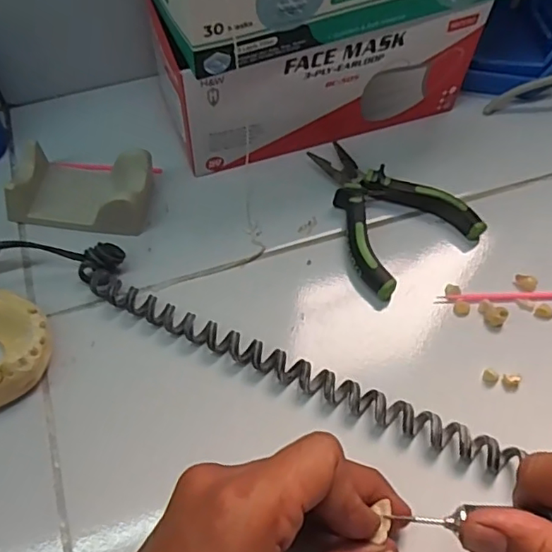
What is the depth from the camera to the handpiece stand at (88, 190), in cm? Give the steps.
Edge pixels: (5, 185), (150, 200)
Physical size parallel to the image plane ≈ 9.4 cm
Size in the image = √((150 - 5)² + (200 - 185)²) = 146 px
Focal length ≈ 560 px
Distance = focal length · physical size / size in the image = 560 · 9.4 / 146 = 36.1 cm
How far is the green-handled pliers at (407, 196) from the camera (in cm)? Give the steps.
Edge pixels: (307, 152), (396, 284)
Physical size parallel to the image plane ≈ 10.2 cm
Size in the image = √((396 - 307)² + (284 - 152)²) = 159 px
Distance = focal length · physical size / size in the image = 560 · 10.2 / 159 = 35.9 cm
